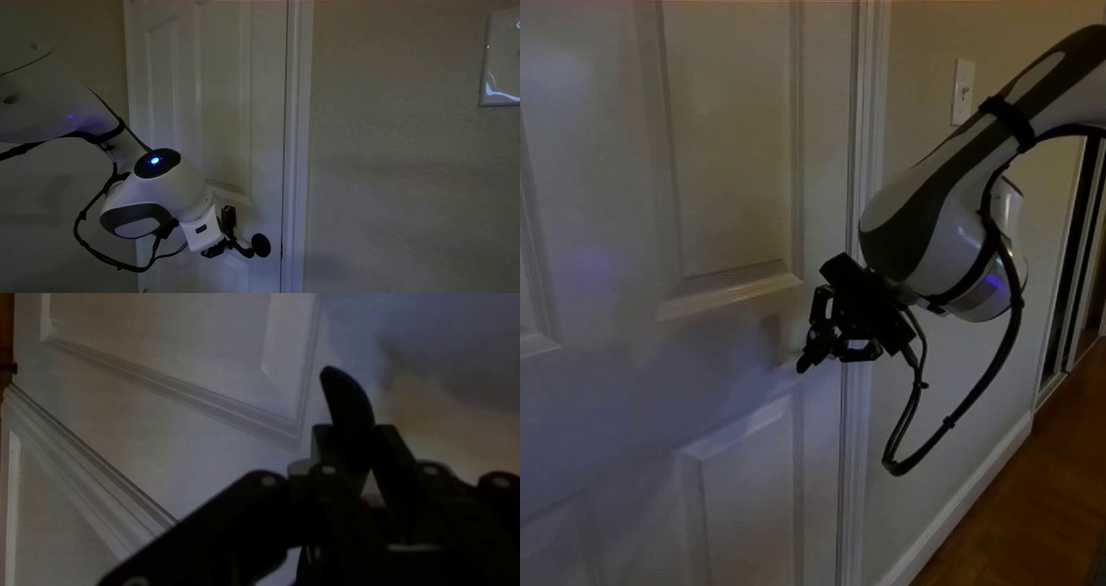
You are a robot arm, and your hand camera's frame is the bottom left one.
> Compute the depth of the door handle @ 348,404 in camera coordinates. Answer in cm. Number only.
17.0
> What is the distance between the camera and the spot at pixel 476,446? Answer in cm. Number only.
18.5
> Which lies at the greater depth: the spot at pixel 180,490 or the spot at pixel 76,311?
spot at pixel 76,311
> If you measured from the camera, would the spot at pixel 14,535 or the spot at pixel 396,398 be closer?
spot at pixel 396,398
